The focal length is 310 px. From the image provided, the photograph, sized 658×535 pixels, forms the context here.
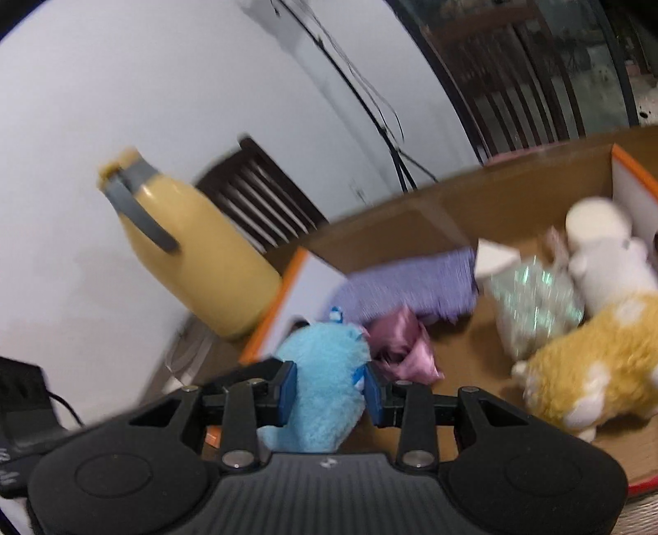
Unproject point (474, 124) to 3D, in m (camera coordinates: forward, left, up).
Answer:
(1.393, -0.822, 0.984)

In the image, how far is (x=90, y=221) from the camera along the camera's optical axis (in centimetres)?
51.1

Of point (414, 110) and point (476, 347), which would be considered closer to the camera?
point (476, 347)

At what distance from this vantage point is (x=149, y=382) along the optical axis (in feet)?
1.845

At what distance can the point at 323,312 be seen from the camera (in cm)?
29.8

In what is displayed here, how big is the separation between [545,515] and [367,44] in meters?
1.749

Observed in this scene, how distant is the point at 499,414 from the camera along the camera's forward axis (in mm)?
75

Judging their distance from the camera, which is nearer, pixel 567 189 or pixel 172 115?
pixel 567 189

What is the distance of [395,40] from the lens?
111.0 centimetres

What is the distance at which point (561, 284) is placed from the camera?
0.136 meters

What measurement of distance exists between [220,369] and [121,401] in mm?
327

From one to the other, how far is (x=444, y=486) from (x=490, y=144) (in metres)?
1.871

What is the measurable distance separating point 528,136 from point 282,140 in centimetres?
122.5

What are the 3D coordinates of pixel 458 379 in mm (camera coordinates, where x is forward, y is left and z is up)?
(195, -89, -57)

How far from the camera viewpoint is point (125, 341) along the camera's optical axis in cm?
55.0

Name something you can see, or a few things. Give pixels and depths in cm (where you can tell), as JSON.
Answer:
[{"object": "cardboard box", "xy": [411, 214], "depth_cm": 26.0}, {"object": "purple cloth", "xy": [411, 284], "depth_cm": 24.3}, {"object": "yellow plush toy", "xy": [596, 366]}]

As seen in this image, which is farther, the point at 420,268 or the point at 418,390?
the point at 420,268

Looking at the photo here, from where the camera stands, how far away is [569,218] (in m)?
0.176
